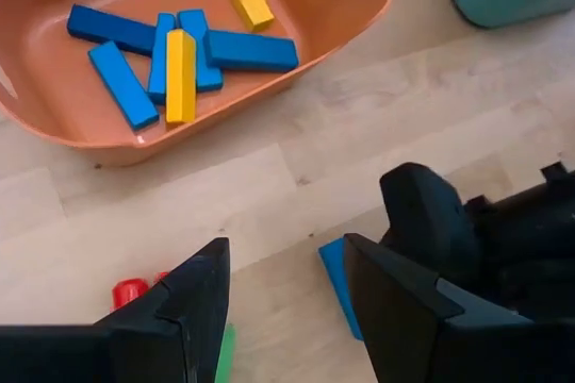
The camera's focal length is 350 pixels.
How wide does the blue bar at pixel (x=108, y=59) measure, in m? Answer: 0.024 m
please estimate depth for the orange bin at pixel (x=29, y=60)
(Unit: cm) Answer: 27.8 cm
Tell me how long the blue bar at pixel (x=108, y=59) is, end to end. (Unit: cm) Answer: 7.7 cm
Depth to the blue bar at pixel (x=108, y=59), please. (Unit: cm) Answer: 28.5 cm
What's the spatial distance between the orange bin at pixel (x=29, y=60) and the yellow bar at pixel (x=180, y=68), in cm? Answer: 12.3 cm
